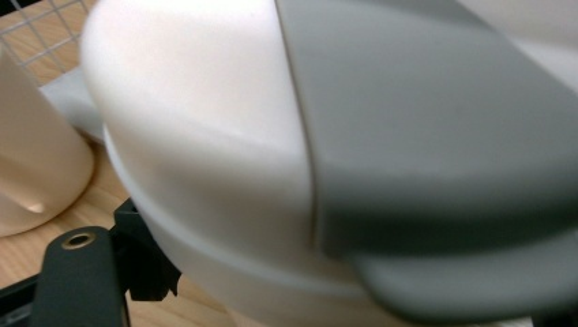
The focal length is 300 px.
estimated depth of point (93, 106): 9.4 inches
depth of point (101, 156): 8.8 inches
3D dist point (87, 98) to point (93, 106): 0.6 inches
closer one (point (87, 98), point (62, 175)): point (62, 175)
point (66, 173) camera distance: 7.3 inches
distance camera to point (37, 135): 6.5 inches
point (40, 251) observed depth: 6.9 inches
